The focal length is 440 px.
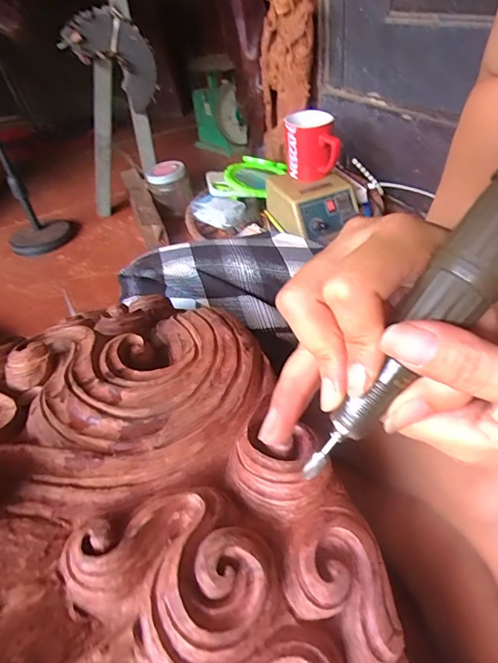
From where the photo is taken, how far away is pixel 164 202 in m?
0.795

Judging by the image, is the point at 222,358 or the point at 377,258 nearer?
the point at 377,258

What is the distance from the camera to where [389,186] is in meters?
0.745

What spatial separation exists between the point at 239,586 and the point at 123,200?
90.8 cm

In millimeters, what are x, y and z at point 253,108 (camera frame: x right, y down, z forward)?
(10, -472, 903)

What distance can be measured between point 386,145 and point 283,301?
26.78 inches

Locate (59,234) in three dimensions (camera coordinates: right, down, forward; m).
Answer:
(-0.335, -0.174, 0.777)

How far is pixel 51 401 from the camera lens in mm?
211

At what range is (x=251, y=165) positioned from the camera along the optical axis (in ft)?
2.721

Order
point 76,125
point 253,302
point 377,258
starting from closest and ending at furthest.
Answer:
point 377,258 < point 253,302 < point 76,125

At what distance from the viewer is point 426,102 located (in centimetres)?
66.4

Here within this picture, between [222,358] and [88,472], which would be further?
[222,358]

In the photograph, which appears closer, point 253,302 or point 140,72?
point 253,302

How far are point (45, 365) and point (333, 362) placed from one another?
15.7 centimetres

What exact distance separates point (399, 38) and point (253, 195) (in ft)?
1.115

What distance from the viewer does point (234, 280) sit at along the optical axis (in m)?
0.388

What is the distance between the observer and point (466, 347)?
144 millimetres

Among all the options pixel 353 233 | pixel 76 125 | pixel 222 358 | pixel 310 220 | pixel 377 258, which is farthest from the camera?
pixel 76 125

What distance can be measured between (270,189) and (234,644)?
0.671m

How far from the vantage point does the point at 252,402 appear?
223 millimetres

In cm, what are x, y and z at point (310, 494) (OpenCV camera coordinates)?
(2.6, 7.0, 19.0)

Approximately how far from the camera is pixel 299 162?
2.299ft

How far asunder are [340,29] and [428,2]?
19.1cm
